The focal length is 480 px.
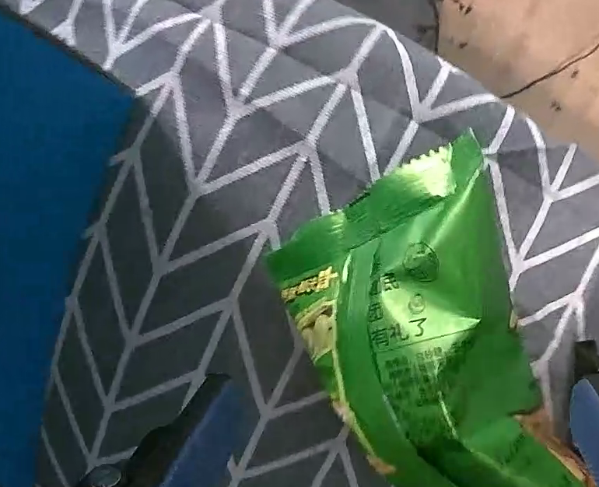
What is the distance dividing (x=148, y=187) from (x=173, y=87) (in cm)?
3.4

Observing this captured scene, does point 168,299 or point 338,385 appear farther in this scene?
point 168,299

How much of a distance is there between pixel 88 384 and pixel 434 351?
0.130 m

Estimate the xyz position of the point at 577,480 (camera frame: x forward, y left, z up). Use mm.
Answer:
(99, -70, -64)

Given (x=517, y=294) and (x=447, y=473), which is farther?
(x=517, y=294)

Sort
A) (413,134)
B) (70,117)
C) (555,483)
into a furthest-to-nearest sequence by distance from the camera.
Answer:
(413,134)
(70,117)
(555,483)

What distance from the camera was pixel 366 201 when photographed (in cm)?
12.0

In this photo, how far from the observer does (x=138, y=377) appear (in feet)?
0.526

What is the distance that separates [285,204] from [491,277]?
0.246 feet

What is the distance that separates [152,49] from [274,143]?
0.189 feet

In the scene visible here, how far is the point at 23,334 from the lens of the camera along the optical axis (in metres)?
0.135

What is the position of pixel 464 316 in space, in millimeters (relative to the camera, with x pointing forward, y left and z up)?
(97, -35, -16)

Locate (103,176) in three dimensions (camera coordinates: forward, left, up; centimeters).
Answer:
(15.6, 7.0, 2.3)

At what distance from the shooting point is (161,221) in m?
0.157

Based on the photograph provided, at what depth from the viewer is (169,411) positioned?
16.0 centimetres

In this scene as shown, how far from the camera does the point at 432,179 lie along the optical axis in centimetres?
10.5

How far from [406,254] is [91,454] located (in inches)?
5.81

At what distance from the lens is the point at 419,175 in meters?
0.107

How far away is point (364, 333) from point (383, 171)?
6.1cm

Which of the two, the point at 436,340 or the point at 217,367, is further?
the point at 217,367

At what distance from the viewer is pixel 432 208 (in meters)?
0.103

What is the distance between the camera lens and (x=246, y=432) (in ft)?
0.522

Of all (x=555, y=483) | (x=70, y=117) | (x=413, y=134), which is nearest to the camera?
(x=555, y=483)
